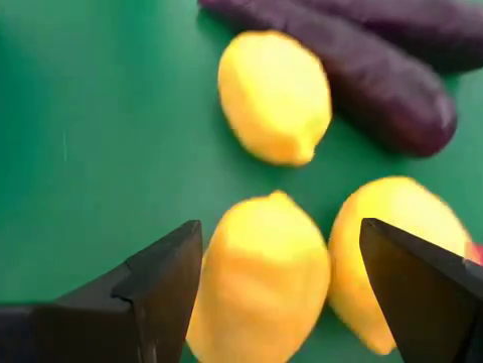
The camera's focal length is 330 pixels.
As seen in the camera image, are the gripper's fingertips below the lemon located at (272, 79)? yes
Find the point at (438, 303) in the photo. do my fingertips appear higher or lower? higher
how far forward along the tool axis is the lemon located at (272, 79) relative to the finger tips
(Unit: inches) about 2.2 inches
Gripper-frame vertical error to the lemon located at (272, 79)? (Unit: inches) up by 1.9 inches
